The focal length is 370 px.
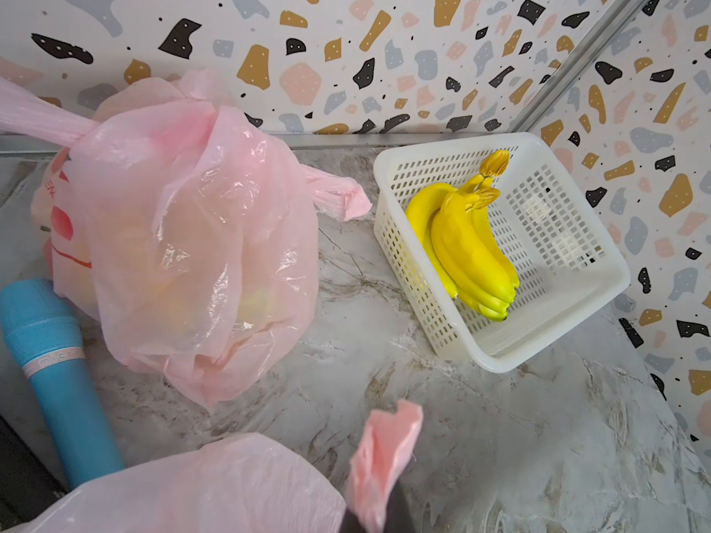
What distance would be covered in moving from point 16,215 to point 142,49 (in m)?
0.186

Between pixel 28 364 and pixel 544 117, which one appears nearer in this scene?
pixel 28 364

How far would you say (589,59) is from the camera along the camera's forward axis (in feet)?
2.087

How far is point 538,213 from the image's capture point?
0.586 metres

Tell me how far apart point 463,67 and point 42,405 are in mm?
629

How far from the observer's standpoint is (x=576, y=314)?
42.4 centimetres

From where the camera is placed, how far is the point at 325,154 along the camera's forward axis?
53.9 cm

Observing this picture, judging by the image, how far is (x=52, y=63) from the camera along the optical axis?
36.3 cm

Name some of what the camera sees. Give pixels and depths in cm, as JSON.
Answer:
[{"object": "blue cylinder", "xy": [54, 366], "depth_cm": 28.8}]

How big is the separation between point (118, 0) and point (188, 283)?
0.260m

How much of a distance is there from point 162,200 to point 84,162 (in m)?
0.043

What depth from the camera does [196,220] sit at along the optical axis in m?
0.252

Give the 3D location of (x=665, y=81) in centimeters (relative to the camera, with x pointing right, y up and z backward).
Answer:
(48.8, 27.1, -56.1)

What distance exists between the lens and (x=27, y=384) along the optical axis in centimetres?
30.8

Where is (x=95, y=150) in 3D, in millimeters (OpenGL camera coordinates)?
(-149, 62, -228)

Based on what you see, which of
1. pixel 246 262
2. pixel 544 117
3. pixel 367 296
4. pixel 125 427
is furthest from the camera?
pixel 544 117

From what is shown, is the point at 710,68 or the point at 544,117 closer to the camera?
the point at 710,68

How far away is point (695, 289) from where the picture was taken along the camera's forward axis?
1.845 ft
